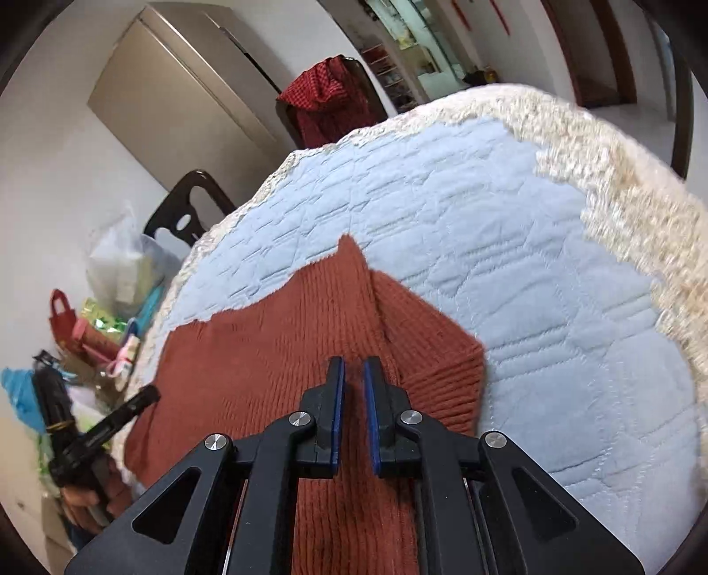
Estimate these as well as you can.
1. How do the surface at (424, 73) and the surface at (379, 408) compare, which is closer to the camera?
The surface at (379, 408)
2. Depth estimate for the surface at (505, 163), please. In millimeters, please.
165 mm
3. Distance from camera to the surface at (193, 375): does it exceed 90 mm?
Yes
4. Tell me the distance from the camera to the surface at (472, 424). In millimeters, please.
91 mm
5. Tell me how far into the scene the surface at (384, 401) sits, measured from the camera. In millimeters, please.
87 mm
